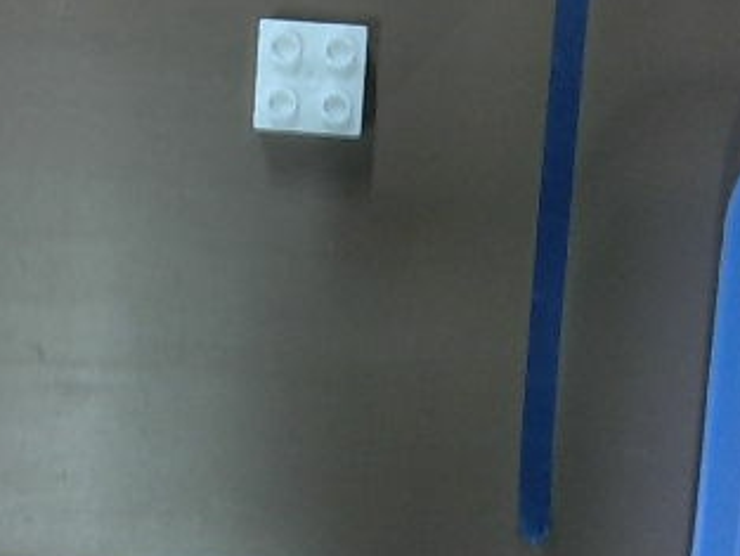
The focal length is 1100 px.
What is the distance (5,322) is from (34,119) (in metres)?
0.066

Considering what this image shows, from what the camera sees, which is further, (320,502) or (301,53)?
(320,502)

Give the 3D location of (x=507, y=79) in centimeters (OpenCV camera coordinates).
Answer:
(4.3, -6.2, 34.4)

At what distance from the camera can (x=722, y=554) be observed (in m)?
0.334

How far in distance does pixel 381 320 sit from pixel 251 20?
0.104 m

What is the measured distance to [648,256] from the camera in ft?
1.157

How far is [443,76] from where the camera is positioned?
1.128ft

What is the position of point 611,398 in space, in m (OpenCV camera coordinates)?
(0.077, 0.039, 0.359)

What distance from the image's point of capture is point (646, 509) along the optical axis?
1.194ft

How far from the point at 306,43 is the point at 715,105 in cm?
12.9

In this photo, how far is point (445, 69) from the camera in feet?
1.127

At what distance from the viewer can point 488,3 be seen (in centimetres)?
34.1

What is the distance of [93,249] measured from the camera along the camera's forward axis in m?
0.348

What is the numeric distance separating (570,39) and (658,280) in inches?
3.19

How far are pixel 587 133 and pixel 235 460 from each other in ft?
0.505

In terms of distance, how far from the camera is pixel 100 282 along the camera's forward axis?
0.349 metres

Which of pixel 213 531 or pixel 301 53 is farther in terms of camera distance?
pixel 213 531

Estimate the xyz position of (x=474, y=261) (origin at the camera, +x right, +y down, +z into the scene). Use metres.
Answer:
(0.033, -0.005, 0.352)

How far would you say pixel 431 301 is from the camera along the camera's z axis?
35.3 centimetres

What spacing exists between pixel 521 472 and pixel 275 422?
0.081 m

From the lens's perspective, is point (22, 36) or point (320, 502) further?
point (320, 502)
